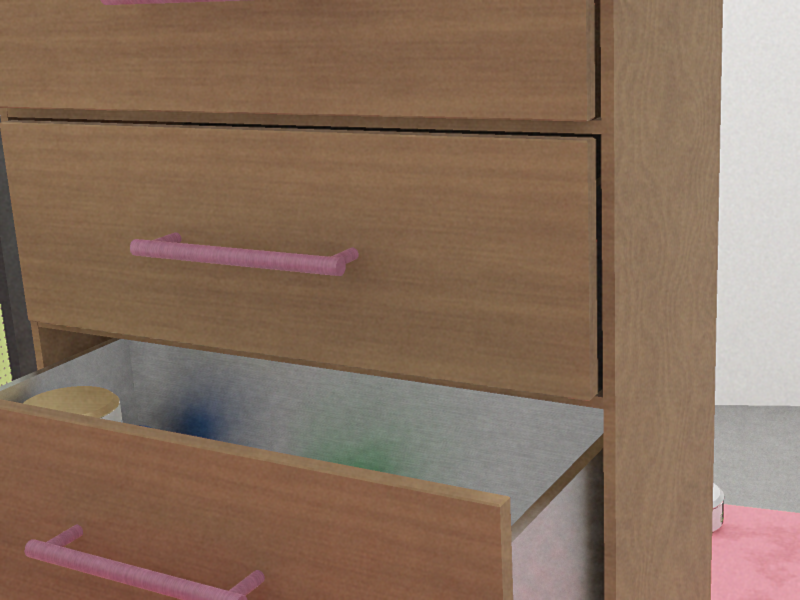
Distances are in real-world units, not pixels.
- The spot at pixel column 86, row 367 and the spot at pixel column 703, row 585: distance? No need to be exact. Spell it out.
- fifty-one centimetres
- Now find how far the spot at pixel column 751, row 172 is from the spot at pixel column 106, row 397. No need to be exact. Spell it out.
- two hundred ninety-eight centimetres
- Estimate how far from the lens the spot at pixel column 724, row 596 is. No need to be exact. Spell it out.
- one hundred ten centimetres
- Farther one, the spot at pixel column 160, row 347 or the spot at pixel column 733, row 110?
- the spot at pixel column 733, row 110
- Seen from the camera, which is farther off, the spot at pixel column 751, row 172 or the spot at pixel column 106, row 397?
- the spot at pixel column 751, row 172
